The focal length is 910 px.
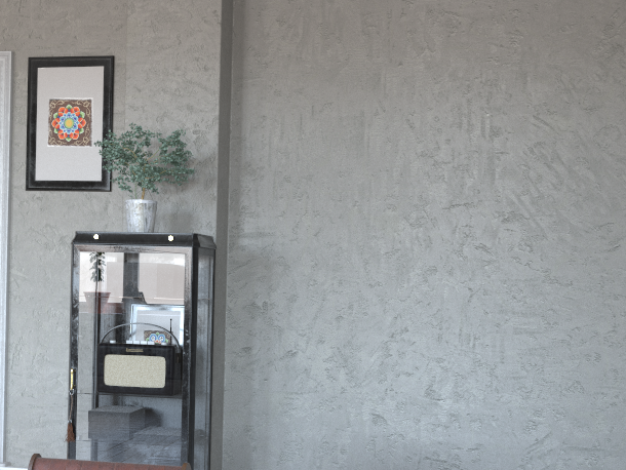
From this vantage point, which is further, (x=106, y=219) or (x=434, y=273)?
(x=106, y=219)

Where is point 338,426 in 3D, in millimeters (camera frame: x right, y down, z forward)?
(121, 919, 4316)

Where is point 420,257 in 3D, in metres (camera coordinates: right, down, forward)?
(0.51, 0.11, 4.30)

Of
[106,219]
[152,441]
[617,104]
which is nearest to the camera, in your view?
[152,441]

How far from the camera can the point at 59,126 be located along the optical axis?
462 centimetres

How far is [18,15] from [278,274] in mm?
1885

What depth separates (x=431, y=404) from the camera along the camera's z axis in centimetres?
425

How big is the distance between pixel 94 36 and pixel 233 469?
2.27 metres

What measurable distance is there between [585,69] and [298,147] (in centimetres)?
137

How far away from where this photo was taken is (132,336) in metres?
3.86

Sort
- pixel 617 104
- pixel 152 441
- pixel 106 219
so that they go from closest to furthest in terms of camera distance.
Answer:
pixel 152 441
pixel 617 104
pixel 106 219

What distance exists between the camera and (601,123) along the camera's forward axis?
4195 mm

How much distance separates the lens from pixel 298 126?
14.5 ft

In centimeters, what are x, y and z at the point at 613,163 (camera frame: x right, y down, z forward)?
(137, -32, 418)

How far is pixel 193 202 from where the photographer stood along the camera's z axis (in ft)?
14.1

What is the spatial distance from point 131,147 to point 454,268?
1628mm

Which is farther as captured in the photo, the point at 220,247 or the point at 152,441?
the point at 220,247

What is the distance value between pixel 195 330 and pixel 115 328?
0.35 metres

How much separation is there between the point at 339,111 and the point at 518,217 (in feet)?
3.23

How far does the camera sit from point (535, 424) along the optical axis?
4.17 m

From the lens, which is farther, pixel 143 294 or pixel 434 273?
pixel 434 273

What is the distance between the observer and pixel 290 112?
14.6 feet

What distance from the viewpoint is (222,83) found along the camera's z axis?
4.33m
